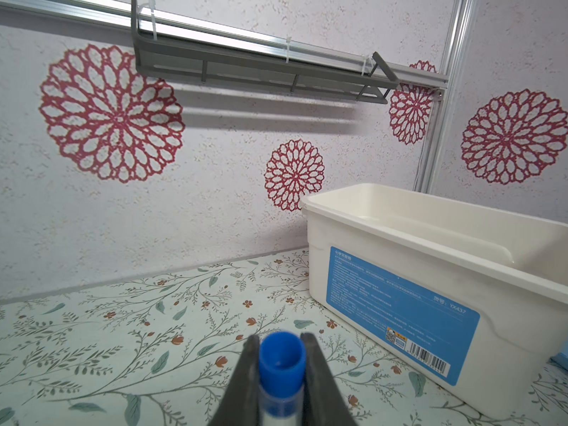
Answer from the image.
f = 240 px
Q1. the blue cap at (x=282, y=359) or the big white tub at (x=442, y=254) nearer to camera
1: the blue cap
2: the big white tub
A1. 1

Q2. The spot at (x=125, y=382) vs the spot at (x=539, y=122): is the first one nearer the camera?
1: No
2: Yes
A2. 2

Q3. Determine whether the spot at (x=419, y=285) or the spot at (x=104, y=134) is closer to the camera.
1: the spot at (x=419, y=285)
2: the spot at (x=104, y=134)
A3. 1

Q4. Estimate how far from the lens the spot at (x=371, y=204) is.
1: 517 millimeters
2: 352 millimeters
A4. 1

Q5. What's the distance to the spot at (x=244, y=108) from the camera position?
1: 498 millimeters
2: 1660 millimeters
3: 909 millimeters
A5. 1

Q6. Is it more than 200 millimeters from the camera to the spot at (x=36, y=306)?
1: No
2: Yes
A6. 2

